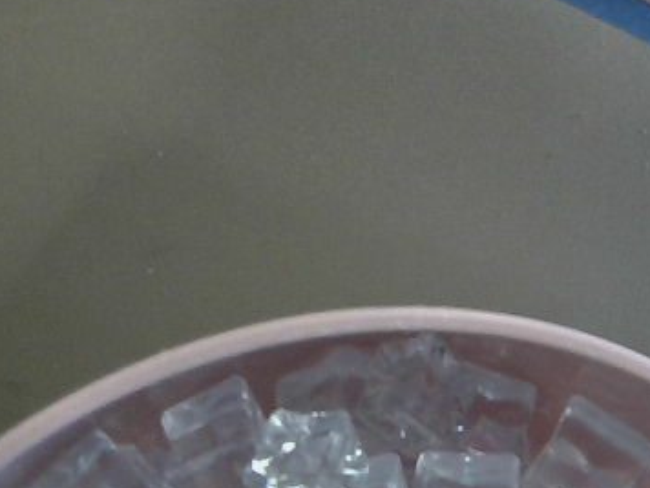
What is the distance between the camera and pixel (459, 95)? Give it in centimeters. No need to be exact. That's 23 cm.
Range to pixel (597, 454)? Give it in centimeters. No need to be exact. Roughly 18 cm from the viewpoint.
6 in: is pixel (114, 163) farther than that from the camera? Yes
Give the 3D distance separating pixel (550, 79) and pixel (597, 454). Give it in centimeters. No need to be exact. 10 cm
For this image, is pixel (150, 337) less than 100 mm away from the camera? No
